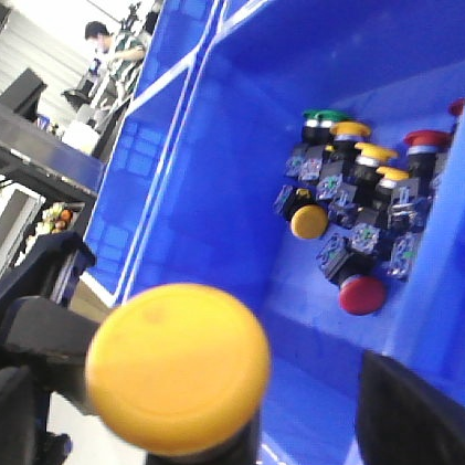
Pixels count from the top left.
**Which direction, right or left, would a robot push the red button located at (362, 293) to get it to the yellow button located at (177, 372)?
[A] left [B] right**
A

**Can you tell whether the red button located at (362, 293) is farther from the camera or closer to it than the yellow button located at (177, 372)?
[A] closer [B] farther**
B

